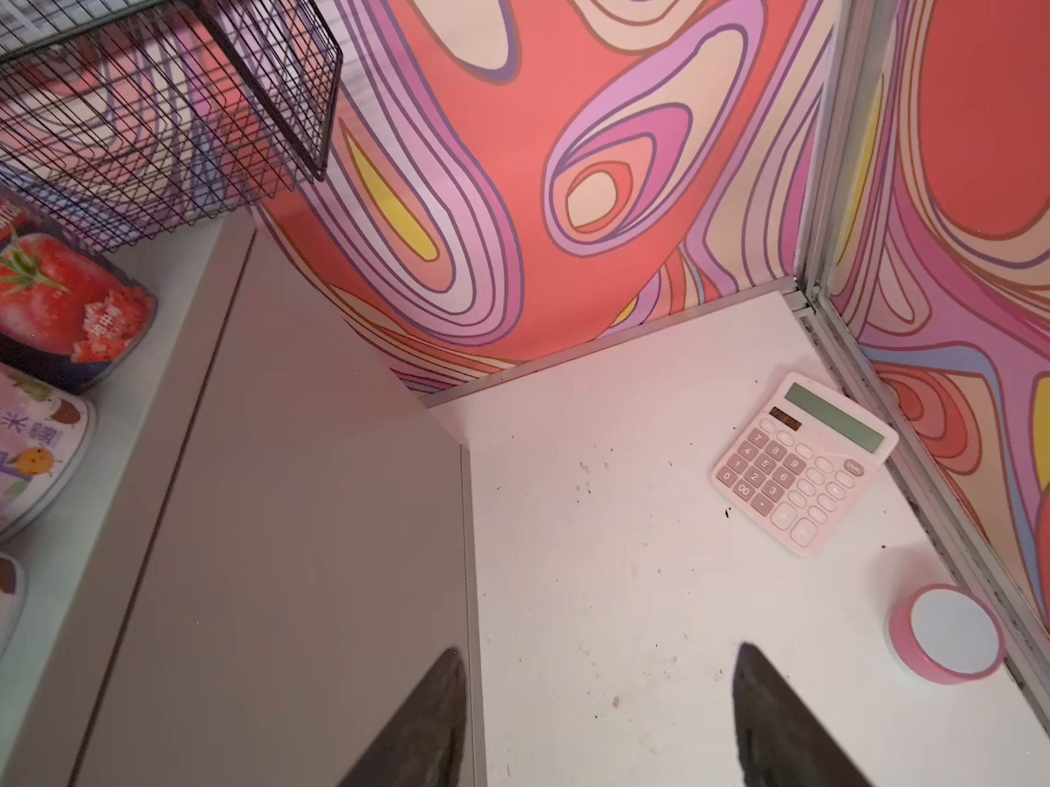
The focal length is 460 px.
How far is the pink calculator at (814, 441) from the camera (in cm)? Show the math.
Actual span ≈ 14.8 cm
Edges: (756, 521), (847, 398)
Apparent span = √((847 − 756)² + (521 − 398)²) = 153 px
Depth = focal length × actual span ÷ apparent span = 460 × 14.8 ÷ 153 = 44.5 cm
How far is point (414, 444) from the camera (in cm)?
46.3
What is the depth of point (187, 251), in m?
0.278
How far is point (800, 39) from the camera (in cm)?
42.2
